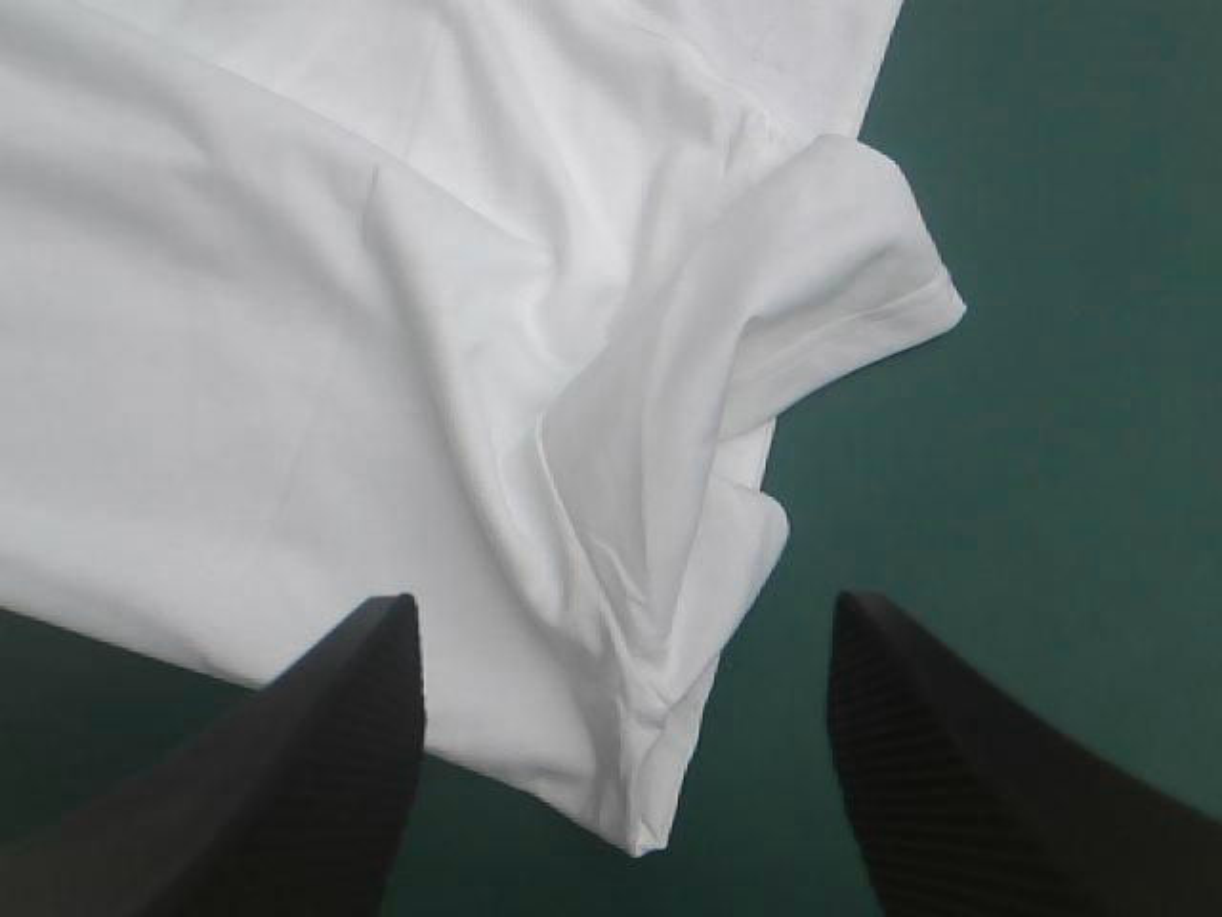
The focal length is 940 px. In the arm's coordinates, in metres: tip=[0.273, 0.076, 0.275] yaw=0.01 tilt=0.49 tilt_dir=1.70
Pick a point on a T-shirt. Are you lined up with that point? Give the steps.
T-shirt: pixel (440, 300)
Spot straight below the gripper: (642, 591)
Gap right in the picture ≈ -0.066 m
Gap up in the picture ≈ 0.090 m
Picture right, in the arm's axes = (cos(yaw), sin(yaw)) = (cos(0.01), sin(0.01)) = (1.000, 0.010)
Picture up, in the arm's axes = (-sin(yaw), cos(yaw)) = (-0.010, 1.000)
Move = gap right · picture right + gap up · picture up = -0.066 · (1.000, 0.010) + 0.090 · (-0.010, 1.000) = (-0.067, 0.089) m
New position = tip + move = (0.273, 0.076) + (-0.067, 0.089) = (0.206, 0.165) m
Length of the move = √((-0.067)² + 0.089²) = 0.111 m
Lined up (within 0.02 m)? 0.111 ≥ 0.02, so no
